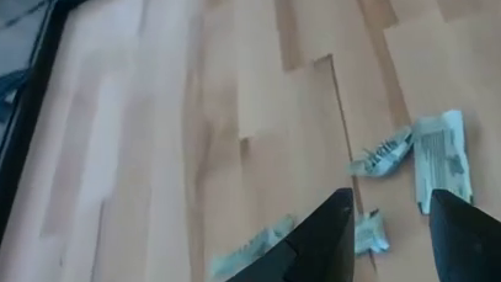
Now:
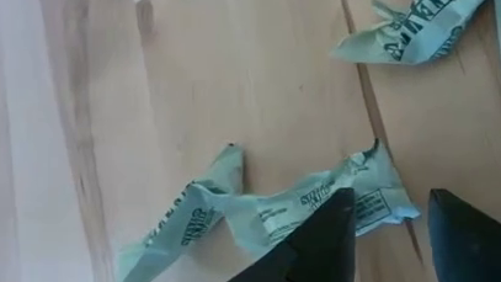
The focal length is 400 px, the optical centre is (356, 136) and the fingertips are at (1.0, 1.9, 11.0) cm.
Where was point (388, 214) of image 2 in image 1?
[373, 243]
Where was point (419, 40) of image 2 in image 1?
[379, 165]
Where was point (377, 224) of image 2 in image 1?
[366, 248]
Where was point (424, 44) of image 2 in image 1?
[381, 168]
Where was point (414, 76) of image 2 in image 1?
[376, 183]
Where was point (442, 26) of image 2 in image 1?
[389, 160]
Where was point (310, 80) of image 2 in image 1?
[330, 183]
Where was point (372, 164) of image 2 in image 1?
[373, 218]
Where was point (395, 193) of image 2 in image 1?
[378, 234]
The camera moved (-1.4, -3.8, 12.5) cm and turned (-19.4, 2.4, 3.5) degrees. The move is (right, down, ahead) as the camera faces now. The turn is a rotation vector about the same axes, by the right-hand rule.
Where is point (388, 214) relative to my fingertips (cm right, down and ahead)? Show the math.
Match in image 1: (373, 243)
Lens distortion: small
Corrected for the turn = (373, 243) rotated by (19.4, -2.4, -3.5) degrees = (358, 104)
Shift in y = 104 − 214 = -110 px
Pixels from centre = 104 − 136 = -32 px
Depth = (focal length × move down − pixels from centre × move ahead) ÷ shift = (400 × (-3.8) − (-32) × 12.5) ÷ (-110) = (-1520 − (-400)) ÷ (-110) = -1120 ÷ (-110) = 10.2 cm
Right of the camera = (x − centre x) × depth ÷ focal length = (388 − 356) × 10.2 ÷ 400 = 0.8 cm
Down from the camera = (y − centre y) × depth ÷ focal length = (214 − 136) × 10.2 ÷ 400 = 2.0 cm
Offset = (right, down, depth) − fingertips = (0.8, 2.0, 10.2) − (1.0, 1.9, 11.0) = (-0.2, 0.1, -0.8) cm
Is that point where the fingertips would close? yes
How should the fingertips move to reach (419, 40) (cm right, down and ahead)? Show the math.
Match in image 1: (379, 165)
Lens distortion: small
Corrected for the turn = (379, 165) rotated by (19.4, -2.4, -3.5) degrees = (360, 26)
Shift in x = 360 − 419 = -59 px
Pixels from centre = 360 − 356 = 4 px
Depth = (focal length × move right − pixels from centre × move ahead) ÷ shift = (400 × (-1.4) − 4 × 12.5) ÷ (-59) = (-560 − 50) ÷ (-59) = -610 ÷ (-59) = 10.3 cm
Right of the camera = (x − centre x) × depth ÷ focal length = (419 − 356) × 10.3 ÷ 400 = 1.6 cm
Down from the camera = (y − centre y) × depth ÷ focal length = (40 − 136) × 10.3 ÷ 400 = -2.5 cm
Offset = (right, down, depth) − fingertips = (1.6, -2.5, 10.3) − (1.0, 1.9, 11.0) = (0.6, -4.4, -0.7) cm
Is that point where the fingertips would close? no
